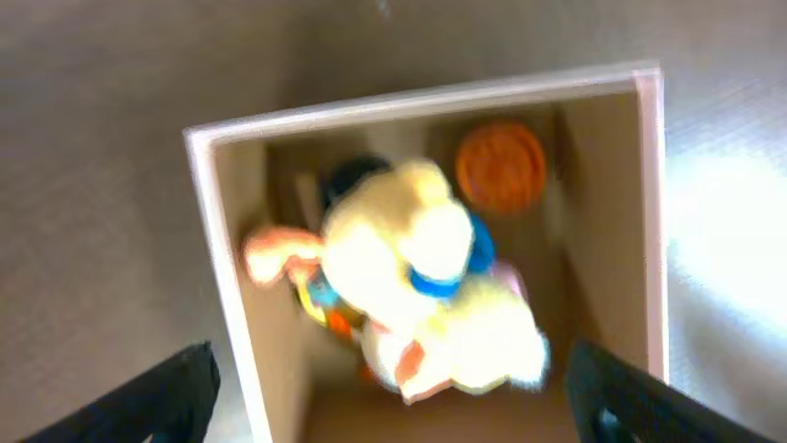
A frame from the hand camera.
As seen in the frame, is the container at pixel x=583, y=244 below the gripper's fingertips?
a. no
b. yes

a. no

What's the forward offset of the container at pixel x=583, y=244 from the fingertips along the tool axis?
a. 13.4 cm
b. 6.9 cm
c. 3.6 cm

a. 13.4 cm

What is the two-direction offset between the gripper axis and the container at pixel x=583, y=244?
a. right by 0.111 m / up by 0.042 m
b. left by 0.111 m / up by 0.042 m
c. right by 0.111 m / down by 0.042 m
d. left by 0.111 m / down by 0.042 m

c. right by 0.111 m / down by 0.042 m

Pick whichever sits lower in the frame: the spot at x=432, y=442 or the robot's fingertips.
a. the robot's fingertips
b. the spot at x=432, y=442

b. the spot at x=432, y=442

